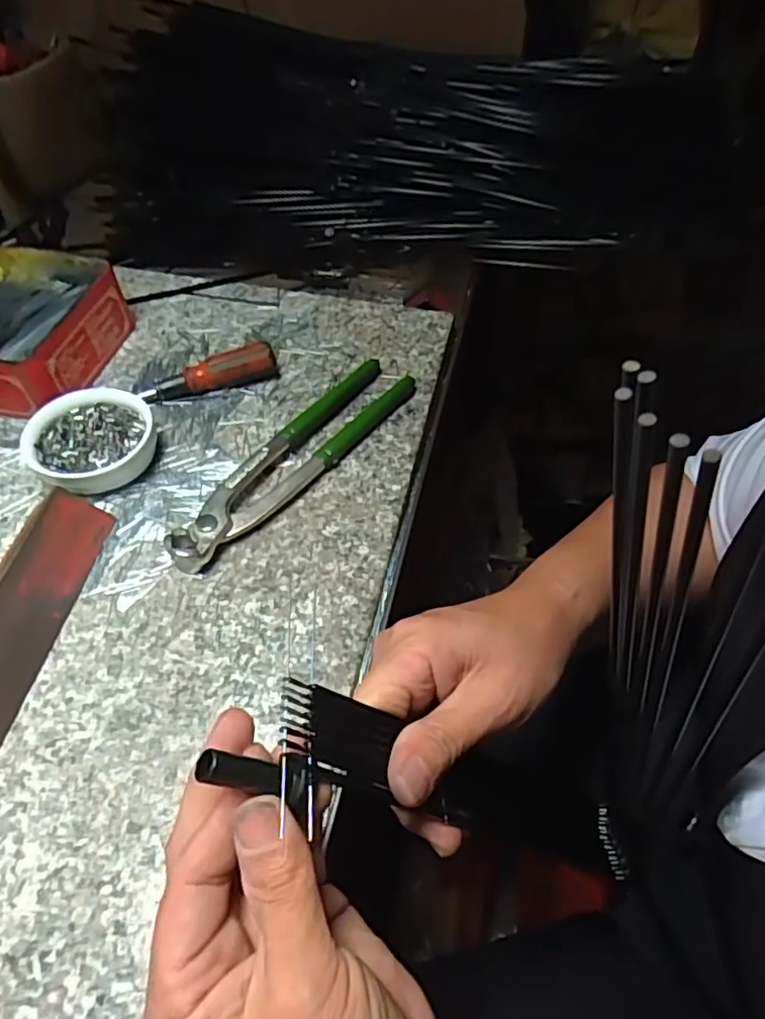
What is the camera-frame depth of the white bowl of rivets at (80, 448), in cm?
37.9
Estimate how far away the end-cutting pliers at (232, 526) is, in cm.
38.9
